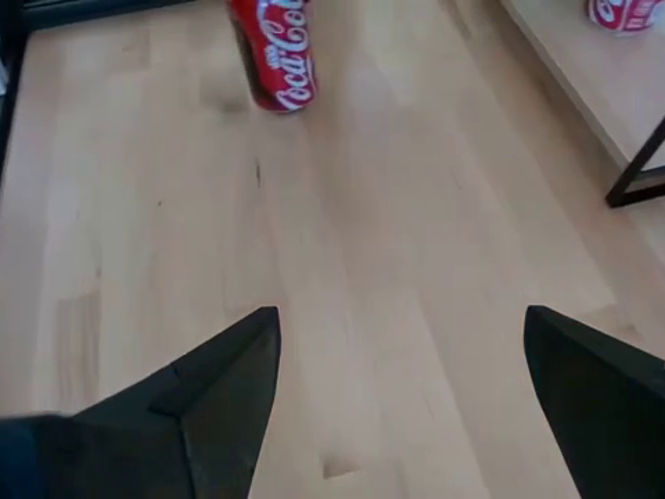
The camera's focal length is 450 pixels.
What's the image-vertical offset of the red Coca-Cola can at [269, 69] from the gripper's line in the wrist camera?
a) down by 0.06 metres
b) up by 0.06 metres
b
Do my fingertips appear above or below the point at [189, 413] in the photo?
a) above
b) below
a
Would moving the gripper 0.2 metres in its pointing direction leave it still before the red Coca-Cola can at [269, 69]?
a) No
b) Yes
b
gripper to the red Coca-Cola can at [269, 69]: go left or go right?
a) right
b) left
b
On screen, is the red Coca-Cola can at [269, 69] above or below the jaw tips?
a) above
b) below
a
